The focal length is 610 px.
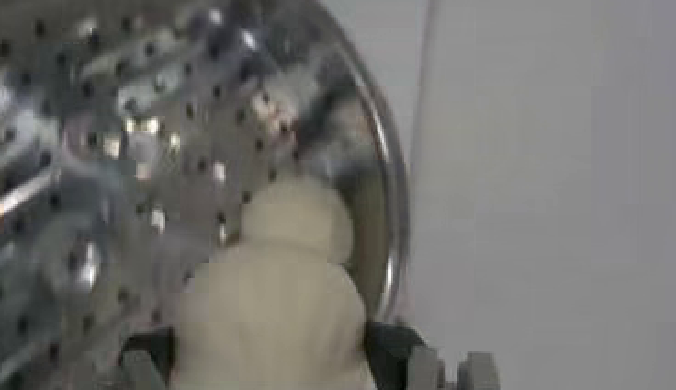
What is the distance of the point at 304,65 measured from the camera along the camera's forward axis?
0.402 meters

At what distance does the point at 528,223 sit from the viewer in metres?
0.554

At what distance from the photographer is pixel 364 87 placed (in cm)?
38.8

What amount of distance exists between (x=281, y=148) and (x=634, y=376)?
0.287 m

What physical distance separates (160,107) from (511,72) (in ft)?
1.222

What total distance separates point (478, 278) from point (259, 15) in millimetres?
327

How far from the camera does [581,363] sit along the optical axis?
0.478 metres

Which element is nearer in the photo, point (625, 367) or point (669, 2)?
point (625, 367)

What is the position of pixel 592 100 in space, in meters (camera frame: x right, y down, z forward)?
(0.207, -0.078, 0.538)

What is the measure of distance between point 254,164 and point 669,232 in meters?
0.292

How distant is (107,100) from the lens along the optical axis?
0.362 metres

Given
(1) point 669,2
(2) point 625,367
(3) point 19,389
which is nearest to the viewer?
(3) point 19,389

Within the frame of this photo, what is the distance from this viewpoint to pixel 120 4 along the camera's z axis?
374 millimetres

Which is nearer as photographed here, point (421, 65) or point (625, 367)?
point (625, 367)

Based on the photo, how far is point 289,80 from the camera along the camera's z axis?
1.357ft

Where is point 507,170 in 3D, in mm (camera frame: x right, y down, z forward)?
(153, -23, 588)

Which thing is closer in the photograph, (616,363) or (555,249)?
(616,363)

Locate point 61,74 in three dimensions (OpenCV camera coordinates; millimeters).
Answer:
(-169, -74, 350)

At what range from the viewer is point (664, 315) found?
1.452 feet

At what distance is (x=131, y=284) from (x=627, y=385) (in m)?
0.343

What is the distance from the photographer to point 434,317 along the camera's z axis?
2.014 feet

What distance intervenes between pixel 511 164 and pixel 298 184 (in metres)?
0.261

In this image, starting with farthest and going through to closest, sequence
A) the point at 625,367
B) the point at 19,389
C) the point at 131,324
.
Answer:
the point at 625,367 > the point at 131,324 > the point at 19,389
